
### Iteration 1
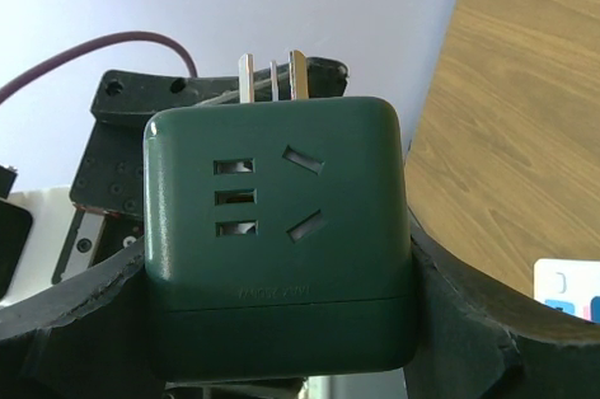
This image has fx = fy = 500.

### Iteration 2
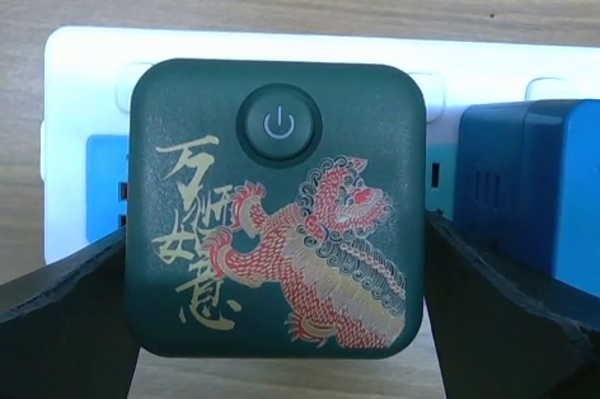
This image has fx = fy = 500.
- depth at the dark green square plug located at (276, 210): 3.7 inches
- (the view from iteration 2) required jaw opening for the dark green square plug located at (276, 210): 2.2 inches
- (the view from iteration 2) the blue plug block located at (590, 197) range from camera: 3.8 inches
